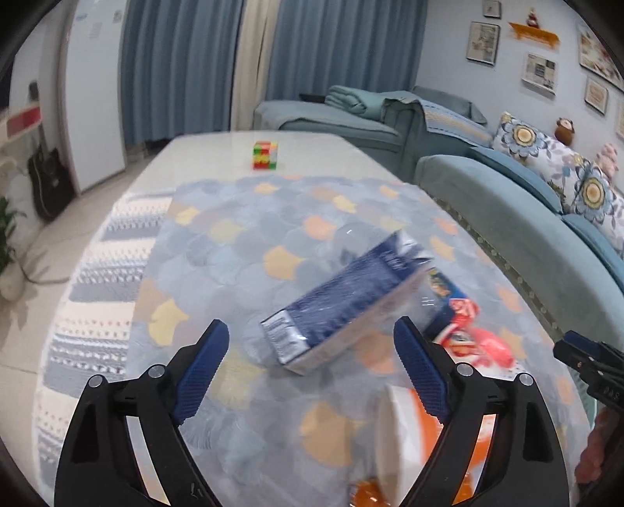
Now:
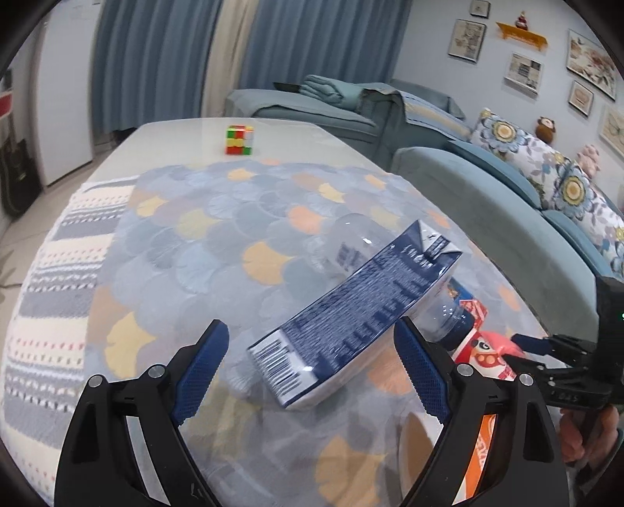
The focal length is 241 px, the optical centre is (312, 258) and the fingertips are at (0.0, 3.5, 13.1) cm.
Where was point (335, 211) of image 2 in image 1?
[347, 220]
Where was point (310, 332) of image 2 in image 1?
[306, 312]
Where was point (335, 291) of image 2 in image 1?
[327, 283]
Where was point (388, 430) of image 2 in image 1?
[369, 400]
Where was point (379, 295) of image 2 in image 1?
[360, 288]
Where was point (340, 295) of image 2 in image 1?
[330, 287]
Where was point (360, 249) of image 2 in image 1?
[358, 252]
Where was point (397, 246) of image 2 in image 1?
[378, 251]
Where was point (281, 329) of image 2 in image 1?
[285, 310]
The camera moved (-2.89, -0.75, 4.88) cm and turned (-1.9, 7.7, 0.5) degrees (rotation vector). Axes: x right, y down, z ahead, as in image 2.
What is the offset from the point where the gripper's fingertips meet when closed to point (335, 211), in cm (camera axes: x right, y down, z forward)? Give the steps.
In image 1: (347, 220)
Lens distortion: small
Without the rotation = (347, 220) rotated by (1.9, -7.7, -0.5) degrees = (314, 212)
Disparity in x = 314 - 335 = -21 px
Pixels from centre = 314 - 312 = 2 px
Depth = (focal length × move right - pixels from centre × move ahead) / disparity = (241 × (-2.89) - 2 × 4.88) / (-21) = (-696.49 - 9.76) / (-21) = -706.25 / (-21) = 33.6 cm
Right of the camera = (x - centre x) × depth / focal length = (335 - 312) × 33.6 / 241 = 3.2 cm
Down from the camera = (y - centre y) × depth / focal length = (211 - 258) × 33.6 / 241 = -6.6 cm
From the fingertips = (right, down, depth) - fingertips = (3.2, -6.6, 33.6) - (0.0, 3.5, 13.1) = (3.2, -10.1, 20.5) cm
Between the fingers? no
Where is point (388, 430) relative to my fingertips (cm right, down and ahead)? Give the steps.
In image 1: (369, 400)
Lens distortion: too large to triangulate
Estimated depth ≈ 13.1 cm
Right of the camera ≈ 5.3 cm
Down from the camera ≈ 12.1 cm
From the fingertips = (right, down, depth) - fingertips = (5.3, 12.1, 13.1) - (0.0, 3.5, 13.1) = (5.3, 8.6, 0.0) cm
Between the fingers? no
